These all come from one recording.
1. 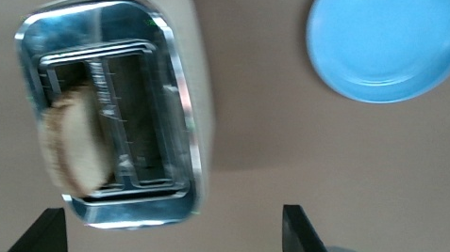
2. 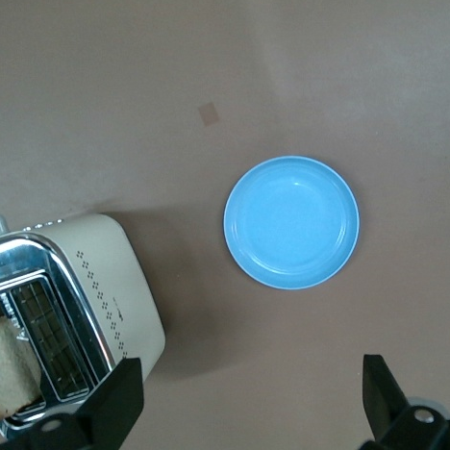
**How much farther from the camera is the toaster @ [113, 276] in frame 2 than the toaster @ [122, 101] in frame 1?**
13.2 centimeters.

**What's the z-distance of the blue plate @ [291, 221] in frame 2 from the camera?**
About 56.1 centimeters.

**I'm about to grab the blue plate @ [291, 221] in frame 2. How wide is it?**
About 20.0 centimeters.

